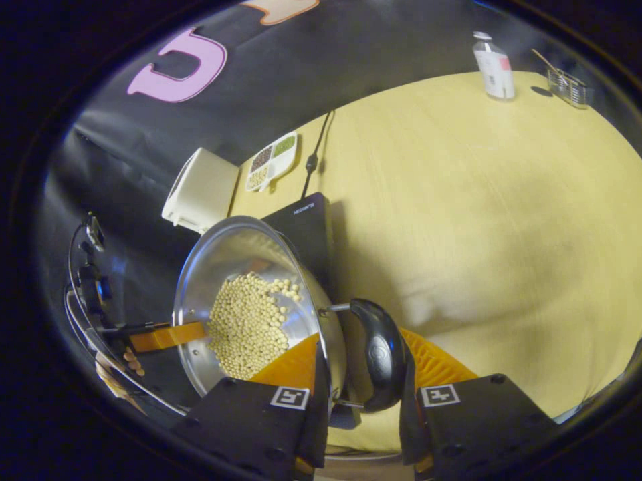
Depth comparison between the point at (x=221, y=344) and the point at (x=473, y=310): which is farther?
the point at (x=221, y=344)

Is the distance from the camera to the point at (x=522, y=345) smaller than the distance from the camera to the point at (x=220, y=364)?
yes

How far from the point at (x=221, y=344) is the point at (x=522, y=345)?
~38.4 cm

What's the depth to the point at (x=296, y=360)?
~10.2 cm

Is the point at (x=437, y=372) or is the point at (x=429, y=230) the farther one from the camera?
the point at (x=429, y=230)

